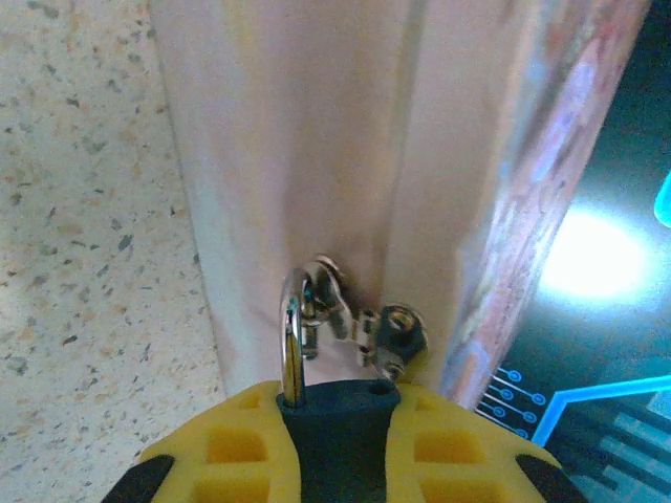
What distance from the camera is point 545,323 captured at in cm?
52.8

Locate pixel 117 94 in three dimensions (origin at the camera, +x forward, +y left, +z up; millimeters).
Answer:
(95, 51, 38)

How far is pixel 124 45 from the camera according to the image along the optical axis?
0.304 ft

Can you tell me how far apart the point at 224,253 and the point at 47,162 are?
0.05 meters

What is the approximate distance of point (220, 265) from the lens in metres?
0.13

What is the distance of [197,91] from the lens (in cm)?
9.9

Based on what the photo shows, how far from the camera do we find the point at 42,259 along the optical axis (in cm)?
9.5

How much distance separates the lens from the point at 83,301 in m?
0.11

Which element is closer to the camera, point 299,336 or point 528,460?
point 528,460

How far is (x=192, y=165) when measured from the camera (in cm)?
11.2

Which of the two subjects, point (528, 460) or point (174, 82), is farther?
point (174, 82)

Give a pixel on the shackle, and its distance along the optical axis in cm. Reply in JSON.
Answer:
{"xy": [293, 329], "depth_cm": 8.2}

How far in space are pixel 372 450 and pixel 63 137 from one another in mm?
93

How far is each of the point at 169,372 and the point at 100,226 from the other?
2.44 inches

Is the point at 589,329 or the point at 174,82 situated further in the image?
the point at 589,329

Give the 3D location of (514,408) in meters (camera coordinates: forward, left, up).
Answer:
(0.599, -0.260, -0.224)

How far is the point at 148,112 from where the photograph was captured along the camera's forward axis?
0.10 meters

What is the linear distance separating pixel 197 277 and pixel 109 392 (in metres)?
0.04

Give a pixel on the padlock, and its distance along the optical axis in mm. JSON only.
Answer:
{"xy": [338, 410], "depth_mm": 79}
